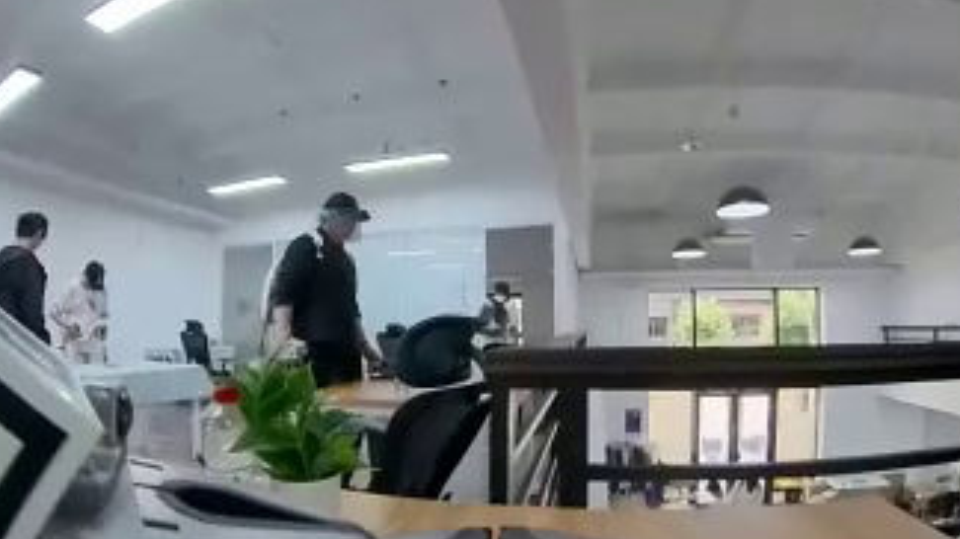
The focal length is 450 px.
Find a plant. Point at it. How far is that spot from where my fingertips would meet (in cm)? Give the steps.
Where the fingertips would meet: pixel (459, 524), depth: about 10.7 cm
Plant: pixel (300, 439), depth: about 57.5 cm
Forward = object depth - fingertip depth = 57.5 - 10.7 = 46.8 cm
Right of the fingertips: about -24.7 cm
Down from the fingertips: about 11.9 cm
Total distance = sqrt(forward^2 + right^2 + down^2) = sqrt(46.8^2 + (-24.7)^2 + 11.9^2) = 54.2 cm
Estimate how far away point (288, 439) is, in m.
0.567
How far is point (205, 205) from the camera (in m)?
6.227
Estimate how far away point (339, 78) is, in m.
4.419
